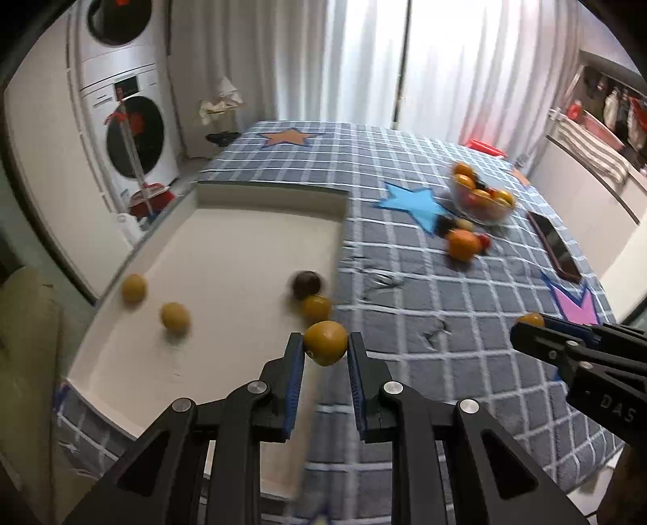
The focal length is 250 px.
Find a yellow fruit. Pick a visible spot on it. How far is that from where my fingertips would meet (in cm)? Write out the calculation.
Where the fingertips would meet: at (325, 341), depth: about 13.1 cm
Yellow fruit: at (326, 338), depth: about 11.1 cm
Ahead = object depth - fingertip depth = 11.1 - 13.1 = -2.0 cm
Right of the fingertips: about 0.1 cm
Down from the fingertips: about -0.7 cm
Distance = sqrt(ahead^2 + right^2 + down^2) = sqrt((-2.0)^2 + 0.1^2 + (-0.7)^2) = 2.1 cm
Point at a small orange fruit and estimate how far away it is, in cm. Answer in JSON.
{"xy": [464, 245], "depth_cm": 24.1}
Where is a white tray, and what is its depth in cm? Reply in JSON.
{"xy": [223, 254], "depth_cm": 24.7}
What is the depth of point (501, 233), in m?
0.304
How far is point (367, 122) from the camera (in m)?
1.366
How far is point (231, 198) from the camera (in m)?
0.299
